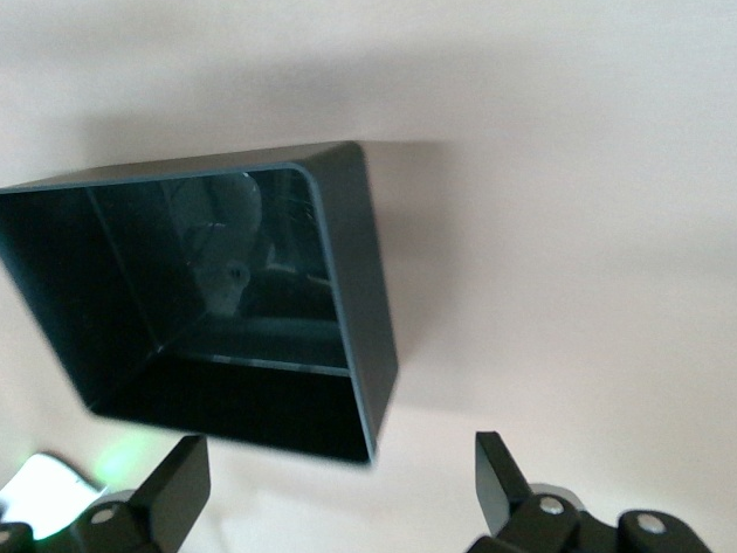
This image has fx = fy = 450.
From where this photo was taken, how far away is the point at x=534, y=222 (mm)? It's about 315 millimetres away.
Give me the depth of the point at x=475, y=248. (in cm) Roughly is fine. Around 34 centimetres.
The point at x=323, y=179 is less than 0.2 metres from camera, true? no
